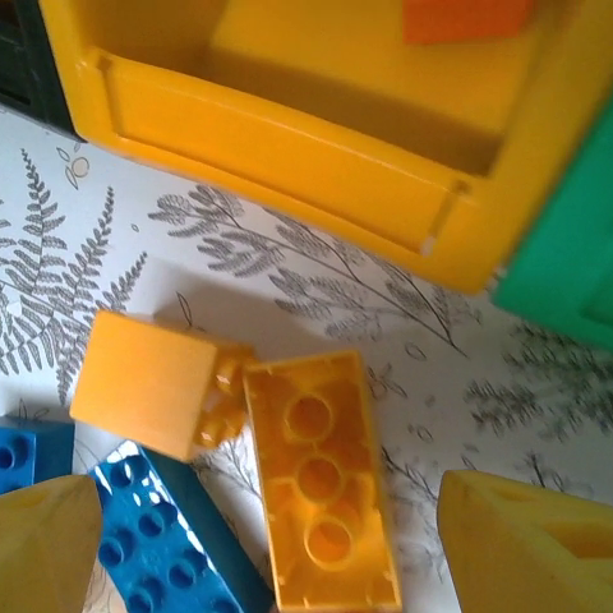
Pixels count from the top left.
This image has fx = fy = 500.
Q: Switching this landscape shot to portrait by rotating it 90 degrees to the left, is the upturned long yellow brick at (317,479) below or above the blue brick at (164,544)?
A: Above
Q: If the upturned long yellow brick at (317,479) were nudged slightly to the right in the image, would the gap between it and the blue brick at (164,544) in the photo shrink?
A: No
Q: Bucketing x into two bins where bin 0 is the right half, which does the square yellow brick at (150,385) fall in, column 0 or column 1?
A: Column 1
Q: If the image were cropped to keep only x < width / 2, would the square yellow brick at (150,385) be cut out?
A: No
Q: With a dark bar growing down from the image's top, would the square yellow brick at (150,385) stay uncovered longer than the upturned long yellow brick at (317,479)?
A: No
